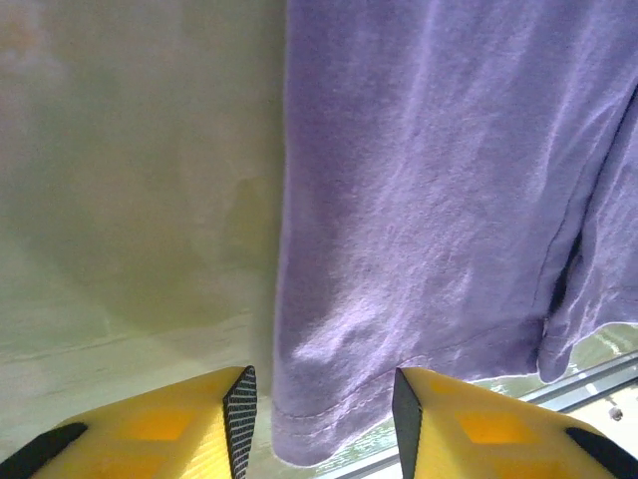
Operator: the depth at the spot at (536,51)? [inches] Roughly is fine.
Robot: 4 in.
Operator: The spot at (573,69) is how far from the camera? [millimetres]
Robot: 96 mm.
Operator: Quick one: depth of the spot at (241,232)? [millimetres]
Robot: 85 mm.
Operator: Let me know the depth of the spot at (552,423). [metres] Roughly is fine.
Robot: 0.06 m.
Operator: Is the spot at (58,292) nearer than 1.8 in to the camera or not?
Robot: No.
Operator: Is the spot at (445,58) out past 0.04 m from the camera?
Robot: Yes.
